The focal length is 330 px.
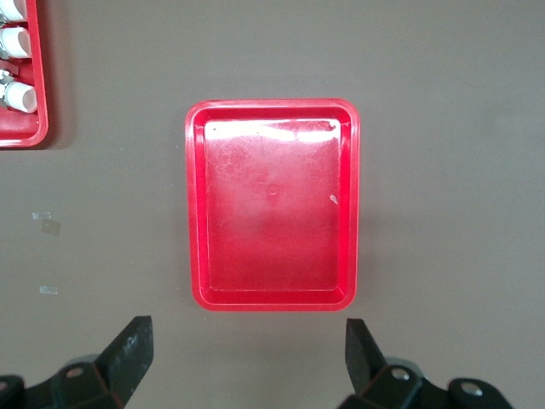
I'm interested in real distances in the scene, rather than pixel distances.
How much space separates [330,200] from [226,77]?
0.849ft

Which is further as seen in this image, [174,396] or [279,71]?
[174,396]

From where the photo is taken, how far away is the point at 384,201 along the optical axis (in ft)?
1.768

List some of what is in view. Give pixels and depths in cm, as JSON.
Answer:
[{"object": "tray", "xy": [272, 214], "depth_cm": 54.5}]

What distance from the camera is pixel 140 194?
548mm

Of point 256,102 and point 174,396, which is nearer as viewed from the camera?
point 256,102

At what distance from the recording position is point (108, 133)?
536 mm

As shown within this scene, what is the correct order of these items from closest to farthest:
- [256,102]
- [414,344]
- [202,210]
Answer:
[256,102] → [202,210] → [414,344]

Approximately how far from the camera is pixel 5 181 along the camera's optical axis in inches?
21.64

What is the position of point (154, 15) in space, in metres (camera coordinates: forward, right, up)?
(0.511, -0.188, 0.297)

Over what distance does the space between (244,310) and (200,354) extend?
13.0 centimetres

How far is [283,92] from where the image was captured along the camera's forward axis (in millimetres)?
521

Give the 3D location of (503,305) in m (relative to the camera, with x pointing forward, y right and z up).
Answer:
(0.557, 0.391, -0.170)

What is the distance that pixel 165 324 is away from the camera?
57.5 cm

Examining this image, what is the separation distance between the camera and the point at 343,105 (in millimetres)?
492

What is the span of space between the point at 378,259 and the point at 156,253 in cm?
37.6

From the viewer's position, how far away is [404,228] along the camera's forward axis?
21.42 inches

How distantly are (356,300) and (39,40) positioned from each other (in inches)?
25.61
